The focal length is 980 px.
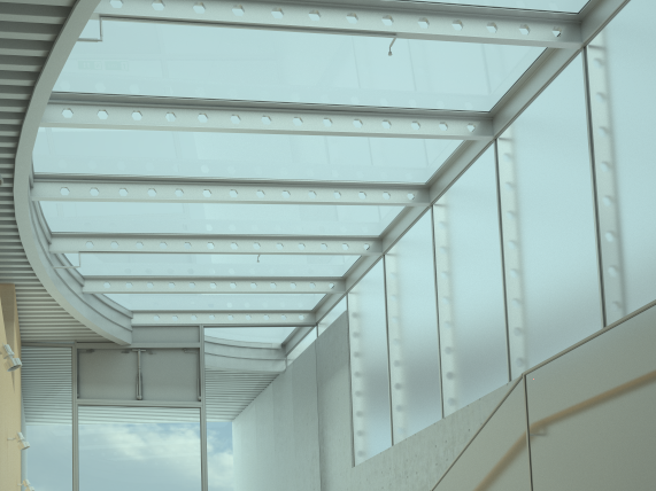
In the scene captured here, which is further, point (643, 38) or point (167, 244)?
point (167, 244)

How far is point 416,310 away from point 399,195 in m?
1.37

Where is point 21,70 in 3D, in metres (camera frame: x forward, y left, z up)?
(7.81, 2.27, 1.24)

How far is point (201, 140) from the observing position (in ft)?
34.0

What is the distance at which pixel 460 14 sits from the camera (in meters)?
8.65

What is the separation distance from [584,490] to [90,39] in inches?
191

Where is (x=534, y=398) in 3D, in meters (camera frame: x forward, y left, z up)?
(5.72, -1.22, -0.88)

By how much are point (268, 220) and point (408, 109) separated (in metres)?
3.03

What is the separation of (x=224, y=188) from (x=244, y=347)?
526 centimetres

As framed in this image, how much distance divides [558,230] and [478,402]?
2.10 meters

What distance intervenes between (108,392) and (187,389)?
1248 millimetres

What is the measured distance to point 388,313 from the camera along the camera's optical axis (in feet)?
43.1

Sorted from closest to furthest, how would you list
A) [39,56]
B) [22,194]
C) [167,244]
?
[39,56] → [22,194] → [167,244]

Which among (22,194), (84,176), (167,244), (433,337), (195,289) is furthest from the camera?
(195,289)

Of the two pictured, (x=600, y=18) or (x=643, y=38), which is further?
(x=600, y=18)

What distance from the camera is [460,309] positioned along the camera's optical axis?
10.9m

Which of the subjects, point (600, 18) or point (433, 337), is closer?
point (600, 18)

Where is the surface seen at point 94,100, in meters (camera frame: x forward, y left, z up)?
(9.36, 2.08, 1.23)

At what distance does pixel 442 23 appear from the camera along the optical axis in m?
8.59

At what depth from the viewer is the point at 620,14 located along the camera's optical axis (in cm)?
842

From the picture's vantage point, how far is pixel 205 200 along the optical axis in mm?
11183

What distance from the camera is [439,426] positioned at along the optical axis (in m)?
11.0

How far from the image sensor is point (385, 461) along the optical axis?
1266 cm
